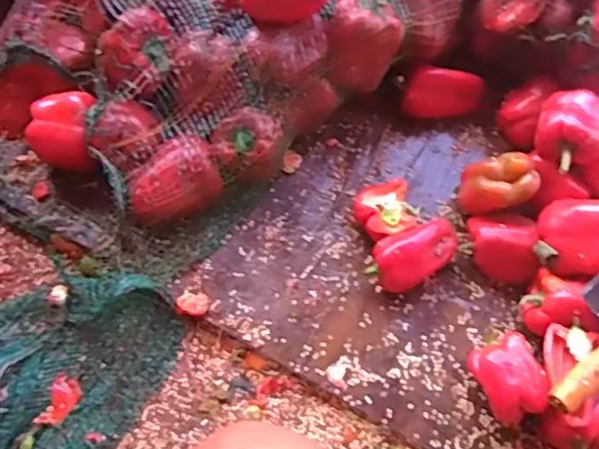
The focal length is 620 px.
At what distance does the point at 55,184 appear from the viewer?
0.861 meters

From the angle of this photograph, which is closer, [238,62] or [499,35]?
[238,62]

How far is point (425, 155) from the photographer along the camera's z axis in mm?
890

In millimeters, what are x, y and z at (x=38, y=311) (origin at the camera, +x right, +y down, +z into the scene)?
(-332, 113, 799)

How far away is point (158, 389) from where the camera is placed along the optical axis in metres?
0.767

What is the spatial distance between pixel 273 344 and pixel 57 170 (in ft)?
1.267

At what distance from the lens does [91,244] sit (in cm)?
81.8

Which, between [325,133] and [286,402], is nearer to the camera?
[286,402]

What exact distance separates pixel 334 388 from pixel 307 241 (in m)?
0.198

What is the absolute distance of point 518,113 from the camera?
85.1 centimetres

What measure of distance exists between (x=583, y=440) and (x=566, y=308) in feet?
0.484

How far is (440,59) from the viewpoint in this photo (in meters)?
0.903

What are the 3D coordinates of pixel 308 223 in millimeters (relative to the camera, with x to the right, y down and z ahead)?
(14, -1, 843)

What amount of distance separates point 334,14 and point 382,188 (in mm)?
228

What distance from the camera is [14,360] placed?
30.27 inches

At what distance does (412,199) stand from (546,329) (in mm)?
254

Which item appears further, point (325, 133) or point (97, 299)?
point (325, 133)

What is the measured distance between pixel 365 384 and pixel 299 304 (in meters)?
0.131

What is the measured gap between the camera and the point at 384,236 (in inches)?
30.90

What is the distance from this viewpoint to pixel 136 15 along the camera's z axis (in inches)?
30.96

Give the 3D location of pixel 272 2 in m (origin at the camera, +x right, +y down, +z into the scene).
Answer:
(-0.032, -0.266, 0.747)
